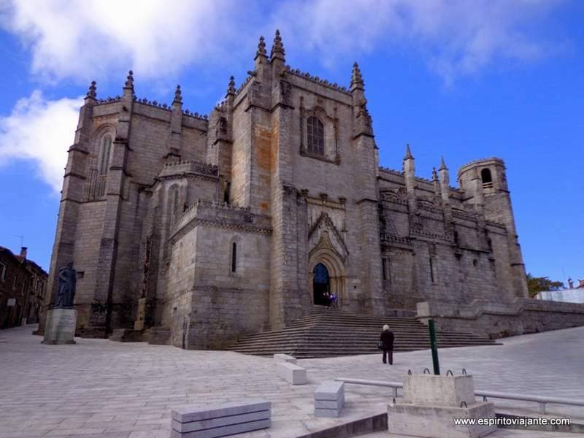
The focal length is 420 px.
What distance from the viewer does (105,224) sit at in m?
28.6

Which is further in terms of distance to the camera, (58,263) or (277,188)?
(58,263)

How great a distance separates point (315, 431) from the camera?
525cm

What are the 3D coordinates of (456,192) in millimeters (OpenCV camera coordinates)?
(17698, -2865, 44906)

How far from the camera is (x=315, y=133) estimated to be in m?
27.5

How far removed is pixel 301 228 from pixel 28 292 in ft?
100.0

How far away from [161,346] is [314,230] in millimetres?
10385

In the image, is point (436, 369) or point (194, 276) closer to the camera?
point (436, 369)

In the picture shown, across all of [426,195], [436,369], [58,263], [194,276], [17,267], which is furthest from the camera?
[426,195]

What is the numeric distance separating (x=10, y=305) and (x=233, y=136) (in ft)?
72.7

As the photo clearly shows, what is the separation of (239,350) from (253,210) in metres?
7.80

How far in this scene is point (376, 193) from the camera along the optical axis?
28.2m

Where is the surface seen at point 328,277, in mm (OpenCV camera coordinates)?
(2156, 3506, 24922)

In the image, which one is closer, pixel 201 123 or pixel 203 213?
pixel 203 213

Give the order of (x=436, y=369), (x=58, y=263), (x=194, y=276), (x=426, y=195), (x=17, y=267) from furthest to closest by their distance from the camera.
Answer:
(x=426, y=195) > (x=17, y=267) > (x=58, y=263) > (x=194, y=276) > (x=436, y=369)

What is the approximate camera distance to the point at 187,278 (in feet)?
69.4

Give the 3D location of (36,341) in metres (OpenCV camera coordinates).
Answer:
(-12.83, 6.15, 21.00)

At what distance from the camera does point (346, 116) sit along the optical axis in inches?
1139

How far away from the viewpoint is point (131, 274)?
28.7 m

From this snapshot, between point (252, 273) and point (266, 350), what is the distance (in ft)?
17.8

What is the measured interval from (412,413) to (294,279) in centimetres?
1603

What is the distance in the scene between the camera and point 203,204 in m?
21.5

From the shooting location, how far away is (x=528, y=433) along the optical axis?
5559 millimetres
